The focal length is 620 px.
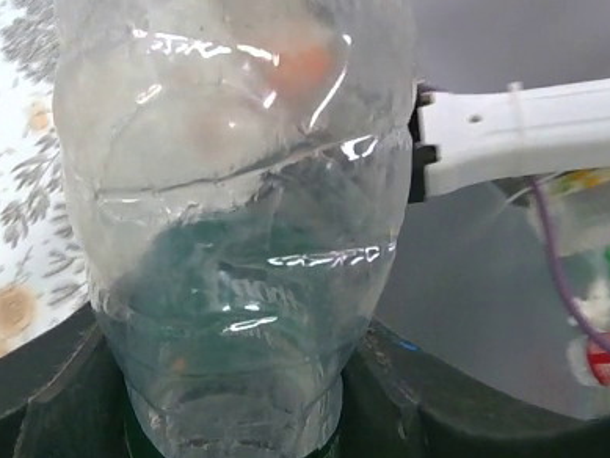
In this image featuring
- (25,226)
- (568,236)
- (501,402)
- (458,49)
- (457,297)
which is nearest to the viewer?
(501,402)

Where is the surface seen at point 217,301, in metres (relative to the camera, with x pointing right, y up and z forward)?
(-0.013, -0.010, 0.088)

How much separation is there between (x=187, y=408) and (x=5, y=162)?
0.365m

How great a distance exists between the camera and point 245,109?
0.273ft

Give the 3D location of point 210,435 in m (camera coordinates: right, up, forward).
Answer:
(-0.014, -0.031, 0.093)

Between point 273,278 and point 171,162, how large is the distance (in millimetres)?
22

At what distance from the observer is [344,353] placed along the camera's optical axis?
0.099 m

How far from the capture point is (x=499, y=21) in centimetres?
69.4

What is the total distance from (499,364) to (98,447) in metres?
0.647

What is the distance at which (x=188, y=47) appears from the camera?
81 millimetres

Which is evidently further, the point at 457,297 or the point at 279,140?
the point at 457,297

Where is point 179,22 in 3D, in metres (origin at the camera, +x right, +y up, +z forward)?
(-0.017, 0.028, 0.080)

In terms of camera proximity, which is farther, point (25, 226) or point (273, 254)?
point (25, 226)

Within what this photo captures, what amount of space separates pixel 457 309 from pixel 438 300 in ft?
0.095

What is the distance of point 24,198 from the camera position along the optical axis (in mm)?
400

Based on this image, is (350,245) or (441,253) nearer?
(350,245)

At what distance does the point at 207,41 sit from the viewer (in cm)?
8.1

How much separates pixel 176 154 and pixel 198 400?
0.122 feet

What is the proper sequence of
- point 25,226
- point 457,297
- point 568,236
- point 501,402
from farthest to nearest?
point 568,236 > point 457,297 > point 25,226 > point 501,402

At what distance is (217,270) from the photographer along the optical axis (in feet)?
0.286

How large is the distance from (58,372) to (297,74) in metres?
0.053

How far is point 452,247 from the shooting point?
695 mm

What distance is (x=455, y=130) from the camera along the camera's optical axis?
1.429ft
